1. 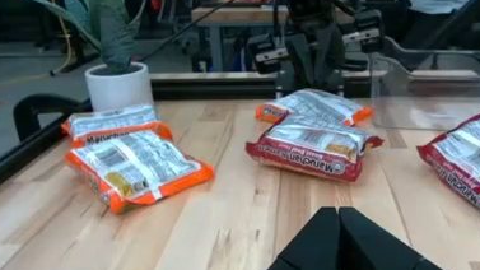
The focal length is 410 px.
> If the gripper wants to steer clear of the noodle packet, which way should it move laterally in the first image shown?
right
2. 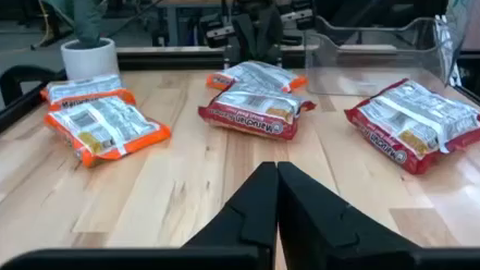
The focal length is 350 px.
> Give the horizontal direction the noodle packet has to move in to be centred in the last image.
right
